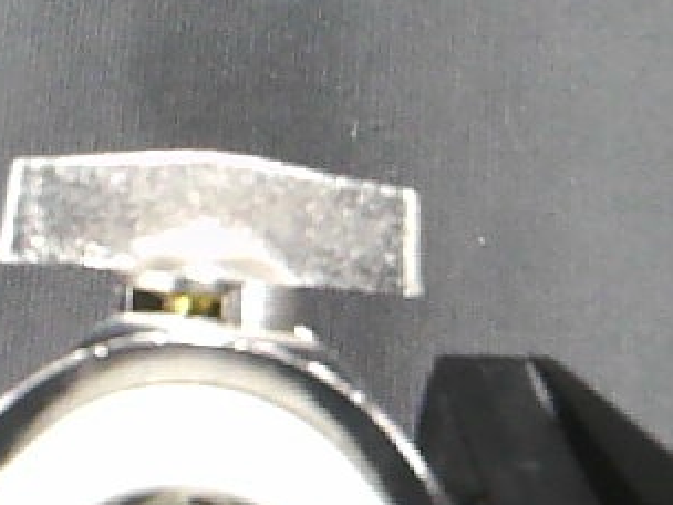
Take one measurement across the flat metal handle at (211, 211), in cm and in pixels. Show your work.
Real size ≈ 1.5 cm
Edges: (209, 284), (214, 151)
Apparent size = sqrt((214 - 209)^2 + (284 - 151)^2) = 133 px
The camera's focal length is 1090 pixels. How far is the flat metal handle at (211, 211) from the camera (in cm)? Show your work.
Distance = focal length * real size / apparent size = 1090 * 1.5 / 133 = 12.3 cm
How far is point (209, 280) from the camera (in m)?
0.118
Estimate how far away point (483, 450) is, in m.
0.098
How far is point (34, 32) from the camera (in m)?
0.326
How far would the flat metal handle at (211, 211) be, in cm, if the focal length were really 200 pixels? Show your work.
Distance = focal length * real size / apparent size = 200 * 1.5 / 133 = 2.3 cm
